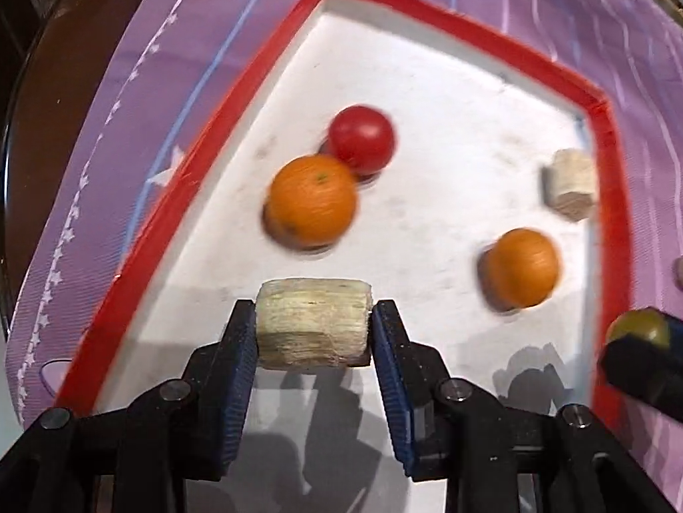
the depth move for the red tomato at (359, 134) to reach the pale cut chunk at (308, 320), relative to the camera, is closer
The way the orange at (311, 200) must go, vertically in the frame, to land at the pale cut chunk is down.
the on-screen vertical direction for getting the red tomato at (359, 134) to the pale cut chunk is down
